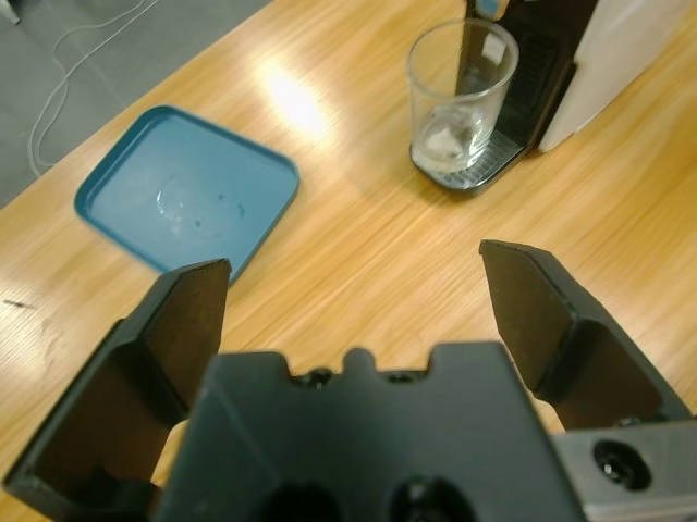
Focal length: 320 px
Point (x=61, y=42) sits 1816 millimeters from the camera.
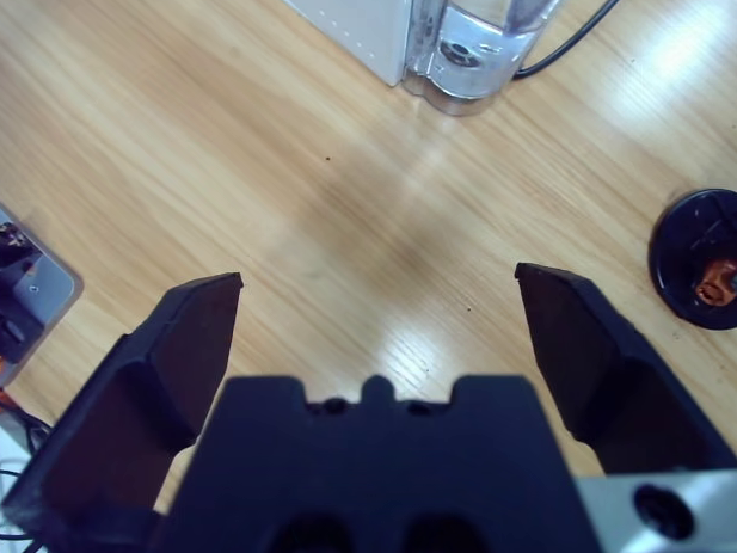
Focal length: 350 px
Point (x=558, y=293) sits 94 millimeters from the camera.
